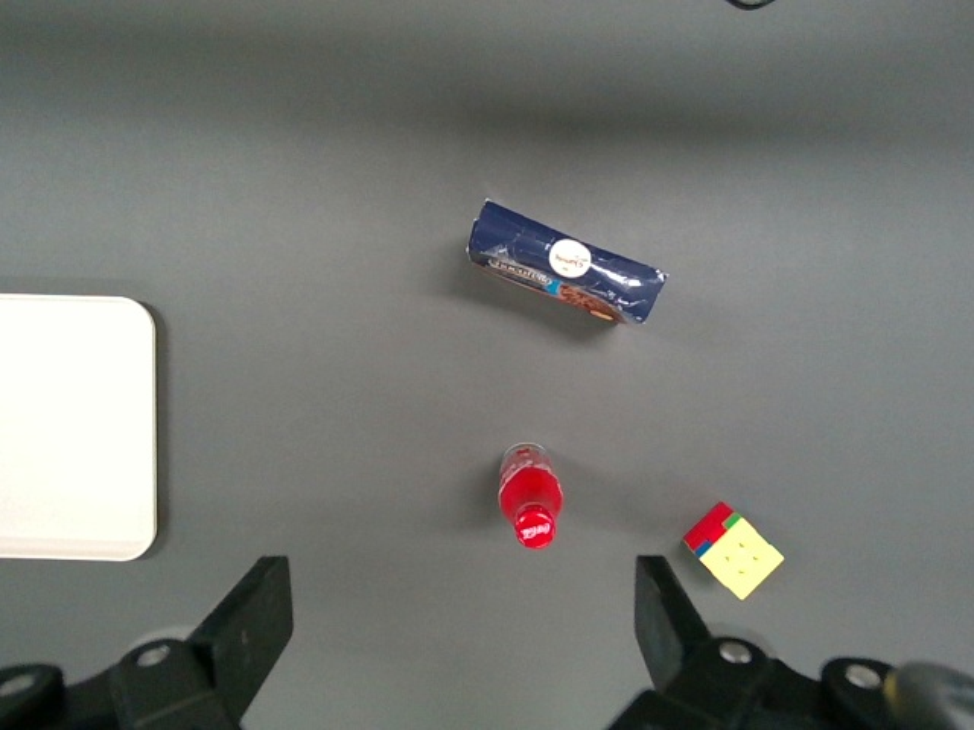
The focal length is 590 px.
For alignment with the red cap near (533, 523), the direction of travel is right.
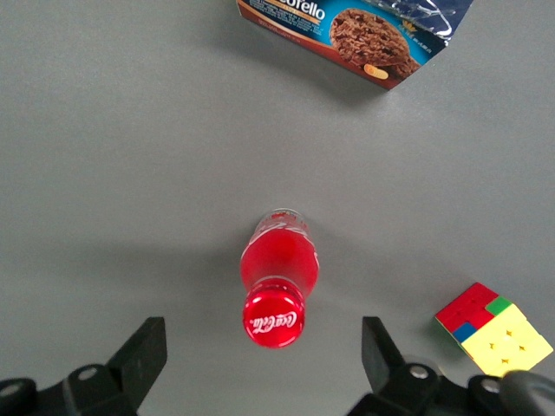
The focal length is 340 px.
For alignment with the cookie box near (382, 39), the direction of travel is right.
